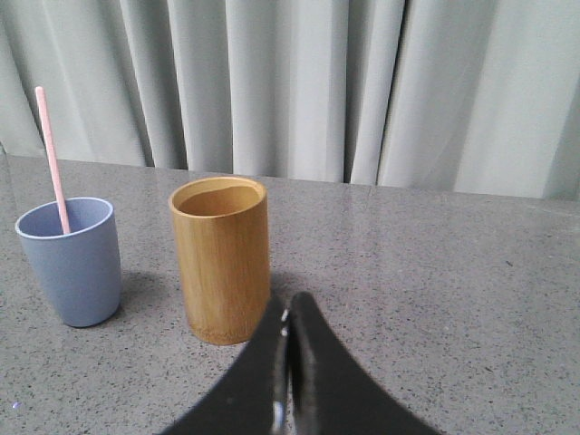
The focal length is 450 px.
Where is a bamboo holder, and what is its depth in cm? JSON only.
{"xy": [222, 259], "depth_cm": 35.0}
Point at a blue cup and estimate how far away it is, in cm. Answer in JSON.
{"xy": [72, 261], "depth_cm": 37.2}
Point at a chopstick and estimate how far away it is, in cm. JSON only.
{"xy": [51, 160], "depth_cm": 41.5}
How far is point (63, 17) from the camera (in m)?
0.695
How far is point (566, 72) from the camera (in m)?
0.576
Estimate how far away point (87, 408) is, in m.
0.338
